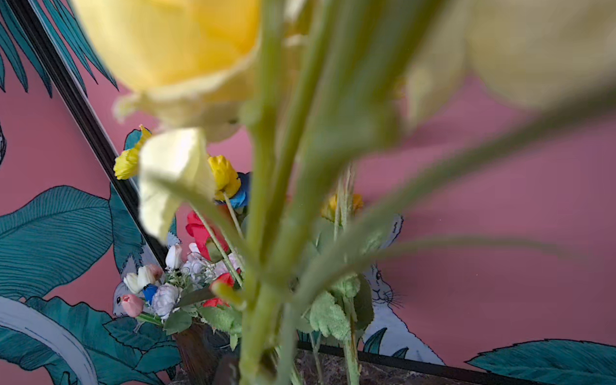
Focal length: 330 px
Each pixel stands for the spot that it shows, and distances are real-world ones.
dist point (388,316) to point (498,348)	6.5 inches.
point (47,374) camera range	22.9 inches.
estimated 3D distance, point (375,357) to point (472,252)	11.5 inches.
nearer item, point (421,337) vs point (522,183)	Point (522,183).
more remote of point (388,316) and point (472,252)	Point (388,316).
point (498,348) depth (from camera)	23.8 inches.
